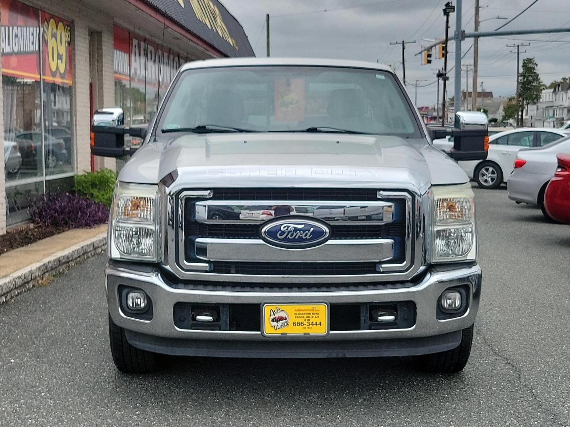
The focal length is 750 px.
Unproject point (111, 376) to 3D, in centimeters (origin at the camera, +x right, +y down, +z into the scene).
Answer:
(-102, 95, 438)

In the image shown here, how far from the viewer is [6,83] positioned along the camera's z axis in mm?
9719

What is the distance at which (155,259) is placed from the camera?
375 centimetres

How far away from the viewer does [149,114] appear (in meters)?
17.9

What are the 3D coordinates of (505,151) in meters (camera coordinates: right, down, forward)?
(5.34, -1.50, 18.17)

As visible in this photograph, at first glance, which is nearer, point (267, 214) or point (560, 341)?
point (267, 214)

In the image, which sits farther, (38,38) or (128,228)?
(38,38)

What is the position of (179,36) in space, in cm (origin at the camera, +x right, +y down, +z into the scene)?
(-219, -369, 1564)

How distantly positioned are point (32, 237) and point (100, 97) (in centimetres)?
552

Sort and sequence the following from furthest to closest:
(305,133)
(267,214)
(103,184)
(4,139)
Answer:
(103,184)
(4,139)
(305,133)
(267,214)

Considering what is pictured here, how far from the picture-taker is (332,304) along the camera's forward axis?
371 centimetres

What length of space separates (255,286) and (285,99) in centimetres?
184

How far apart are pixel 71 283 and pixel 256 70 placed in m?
3.02

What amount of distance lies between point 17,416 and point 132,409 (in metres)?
0.57

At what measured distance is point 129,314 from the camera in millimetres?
3812

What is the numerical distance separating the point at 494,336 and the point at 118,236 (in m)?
2.86

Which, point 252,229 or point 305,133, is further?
point 305,133

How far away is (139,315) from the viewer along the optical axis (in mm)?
3789

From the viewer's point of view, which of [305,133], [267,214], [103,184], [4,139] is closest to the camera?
[267,214]

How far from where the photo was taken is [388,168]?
3.78m

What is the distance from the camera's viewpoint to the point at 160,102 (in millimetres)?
5672

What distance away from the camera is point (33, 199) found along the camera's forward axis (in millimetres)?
10492

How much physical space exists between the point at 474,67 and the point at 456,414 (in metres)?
48.2
